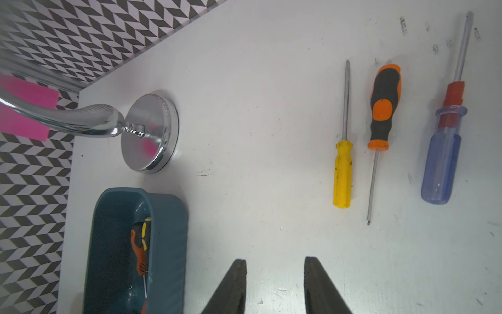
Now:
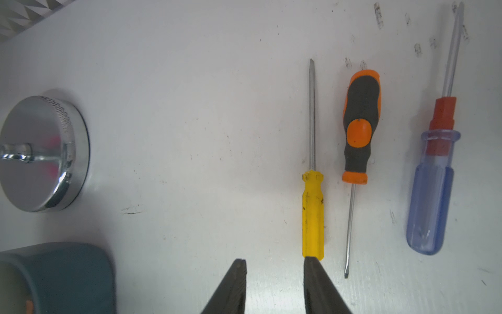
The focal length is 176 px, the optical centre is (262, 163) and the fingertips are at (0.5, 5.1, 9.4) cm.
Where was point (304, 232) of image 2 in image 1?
[335, 185]
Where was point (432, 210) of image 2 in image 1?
[441, 168]
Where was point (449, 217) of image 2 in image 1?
[457, 175]
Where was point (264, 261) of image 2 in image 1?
[301, 212]
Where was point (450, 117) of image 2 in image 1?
[459, 96]
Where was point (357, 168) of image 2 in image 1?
[380, 137]
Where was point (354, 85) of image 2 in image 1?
[379, 76]
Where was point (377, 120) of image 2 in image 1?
[398, 101]
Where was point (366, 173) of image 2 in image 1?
[387, 141]
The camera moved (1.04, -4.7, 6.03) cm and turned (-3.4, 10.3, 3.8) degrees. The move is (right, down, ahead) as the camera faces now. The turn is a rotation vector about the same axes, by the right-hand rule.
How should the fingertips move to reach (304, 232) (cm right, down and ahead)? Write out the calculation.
Same point in image 1: (335, 185)
Lens distortion: small
Corrected for the turn = (335, 185) rotated by (3.4, -10.3, -3.8) degrees = (301, 170)
Parallax in y = 170 - 232 = -62 px
Pixels from centre = 170 - 163 = 7 px
Depth = (focal length * move down - pixels from centre * move ahead) / parallax = (176 * (-4.7) - 7 * 6.03) / (-62) = (-827.2 - 42.21) / (-62) = -869.41 / (-62) = 14.0 cm
Right of the camera ≈ 3.3 cm
Down from the camera ≈ 5.1 cm
Offset = (right, down, depth) - fingertips = (3.3, 5.1, 14.0) - (0.5, 5.1, 9.4) = (2.8, 0.0, 4.6) cm
Between the fingers? no
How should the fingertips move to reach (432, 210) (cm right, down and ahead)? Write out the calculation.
Same point in image 1: (441, 168)
Lens distortion: small
Corrected for the turn = (441, 168) rotated by (3.4, -10.3, -3.8) degrees = (386, 148)
Parallax in y = 148 - 210 = -62 px
Pixels from centre = 148 - 163 = -15 px
Depth = (focal length * move down - pixels from centre * move ahead) / parallax = (176 * (-4.7) - (-15) * 6.03) / (-62) = (-827.2 - (-90.45)) / (-62) = -736.75 / (-62) = 11.9 cm
Right of the camera ≈ 11.5 cm
Down from the camera ≈ 2.9 cm
Offset = (right, down, depth) - fingertips = (11.5, 2.9, 11.9) - (0.5, 5.1, 9.4) = (11.0, -2.2, 2.5) cm
Between the fingers? no
